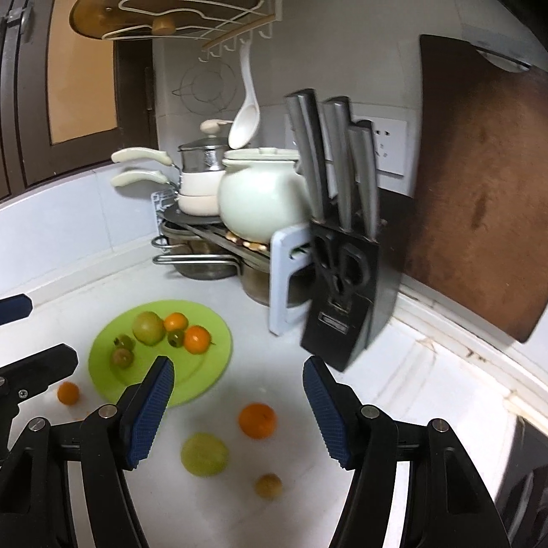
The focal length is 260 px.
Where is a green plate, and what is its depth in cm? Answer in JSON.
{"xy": [196, 373], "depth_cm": 32.6}
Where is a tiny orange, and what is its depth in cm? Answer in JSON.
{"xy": [198, 339], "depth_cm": 34.7}
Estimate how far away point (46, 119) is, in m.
0.368
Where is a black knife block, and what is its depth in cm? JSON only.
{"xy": [343, 324], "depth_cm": 30.2}
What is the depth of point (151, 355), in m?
0.362
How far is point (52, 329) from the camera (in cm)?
41.4
